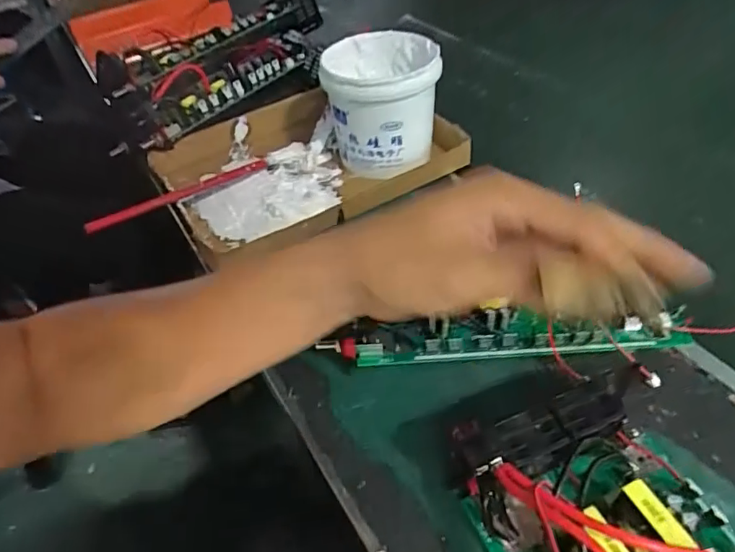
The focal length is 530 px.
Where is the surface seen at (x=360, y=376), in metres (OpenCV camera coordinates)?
(-0.005, 0.079, 0.413)

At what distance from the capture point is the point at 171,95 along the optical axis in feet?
2.082

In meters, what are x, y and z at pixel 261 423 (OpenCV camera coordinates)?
(-0.241, 0.337, 1.206)

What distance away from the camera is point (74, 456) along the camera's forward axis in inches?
46.57

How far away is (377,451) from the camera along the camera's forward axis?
37.0 cm

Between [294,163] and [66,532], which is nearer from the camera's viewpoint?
[294,163]

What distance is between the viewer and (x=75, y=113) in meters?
1.332

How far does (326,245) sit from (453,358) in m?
0.193

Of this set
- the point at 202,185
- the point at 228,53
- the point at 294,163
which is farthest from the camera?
the point at 228,53

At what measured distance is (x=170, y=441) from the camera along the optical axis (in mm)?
1204

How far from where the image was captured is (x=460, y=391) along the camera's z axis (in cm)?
39.3

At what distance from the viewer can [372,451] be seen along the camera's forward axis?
0.370 metres

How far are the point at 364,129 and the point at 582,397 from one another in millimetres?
342

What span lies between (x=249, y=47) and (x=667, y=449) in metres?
0.665

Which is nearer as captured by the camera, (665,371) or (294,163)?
(665,371)

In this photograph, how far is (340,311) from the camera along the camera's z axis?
273mm

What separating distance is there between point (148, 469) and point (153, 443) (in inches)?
2.17

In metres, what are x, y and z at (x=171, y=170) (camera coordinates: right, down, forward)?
(-0.238, -0.127, 0.641)

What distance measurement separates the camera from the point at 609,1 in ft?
3.050

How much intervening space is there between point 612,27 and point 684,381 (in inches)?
29.46

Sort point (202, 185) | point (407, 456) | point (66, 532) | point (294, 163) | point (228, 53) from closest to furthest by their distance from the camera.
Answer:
1. point (407, 456)
2. point (202, 185)
3. point (294, 163)
4. point (228, 53)
5. point (66, 532)

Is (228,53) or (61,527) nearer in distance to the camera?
(228,53)

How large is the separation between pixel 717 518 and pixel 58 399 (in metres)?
0.386
